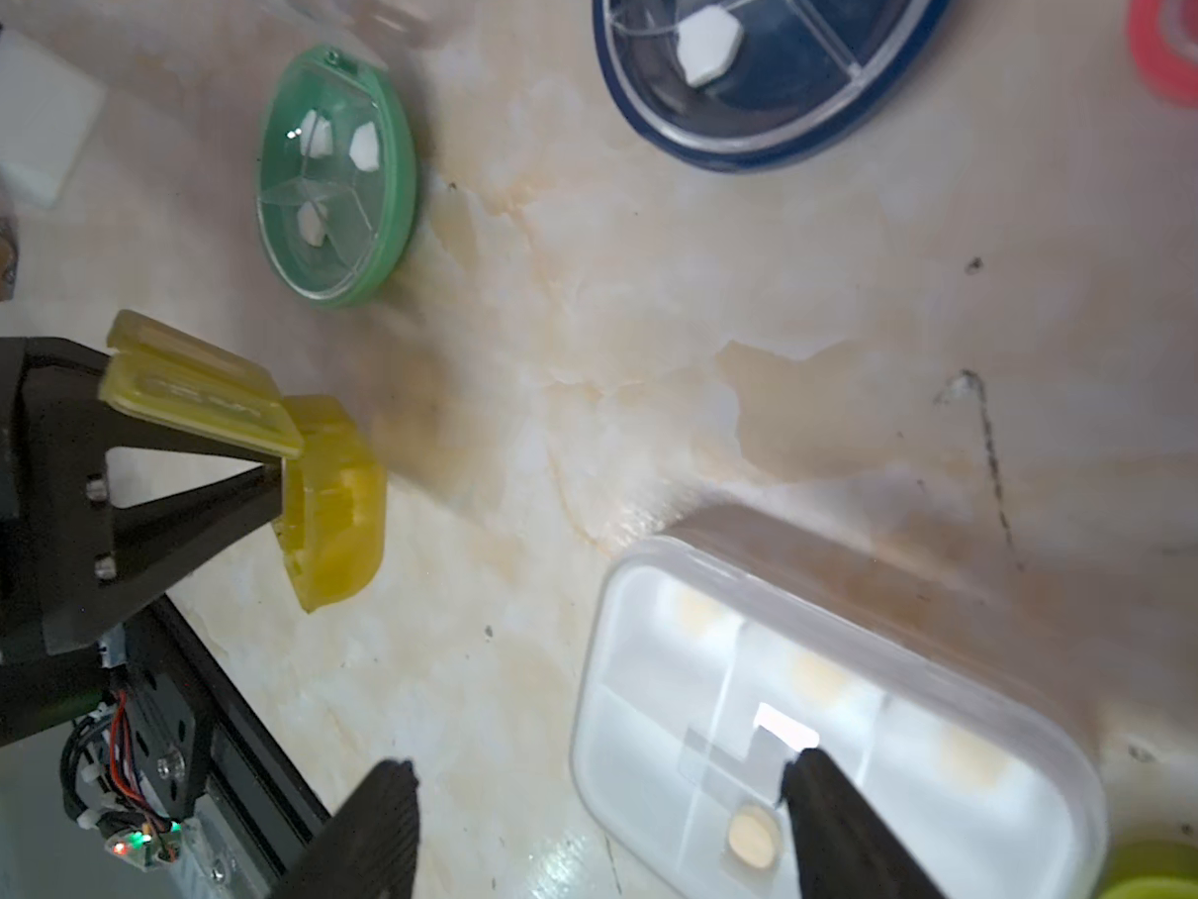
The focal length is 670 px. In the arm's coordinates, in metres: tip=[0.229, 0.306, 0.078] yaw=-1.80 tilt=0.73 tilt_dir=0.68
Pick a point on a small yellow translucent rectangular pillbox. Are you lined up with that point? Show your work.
Small yellow translucent rectangular pillbox: at (338, 514)
Going straight down, the gripper lands at: (749, 681)
Gap right in the picture ≈ -0.117 m
Gap up in the picture ≈ 0.022 m
Picture right, in the arm's axes = (cos(yaw), sin(yaw)) = (cos(-1.80), sin(-1.80)) = (-0.227, -0.974)
Picture up, in the arm's axes = (-sin(yaw), cos(yaw)) = (0.974, -0.227)
Move = gap right × picture right + gap up × picture up = -0.117 × (-0.227, -0.974) + 0.022 × (0.974, -0.227) = (0.048, 0.109) m
New position = tip + move = (0.229, 0.306) + (0.048, 0.109) = (0.277, 0.415) m
Length of the move = √(0.048² + 0.109²) = 0.119 m
Lined up (within 0.02 m)? 0.119 ≥ 0.02, so no
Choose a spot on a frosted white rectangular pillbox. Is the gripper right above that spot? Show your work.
Frosted white rectangular pillbox: at (907, 667)
Going straight down, the gripper lands at: (749, 681)
Gap right in the picture ≈ 0.029 m
Gap up in the picture ≈ 0.007 m
Picture right, in the arm's axes = (cos(yaw), sin(yaw)) = (cos(-1.80), sin(-1.80)) = (-0.227, -0.974)
Picture up, in the arm's axes = (-sin(yaw), cos(yaw)) = (0.974, -0.227)
Move = gap right × picture right + gap up × picture up = 0.029 × (-0.227, -0.974) + 0.007 × (0.974, -0.227) = (0.000, -0.030) m
New position = tip + move = (0.229, 0.306) + (0.000, -0.030) = (0.229, 0.276) m
Length of the move = √(0.000² + (-0.030)²) = 0.030 m
Lined up (within 0.02 m)? 0.030 ≥ 0.02, so no
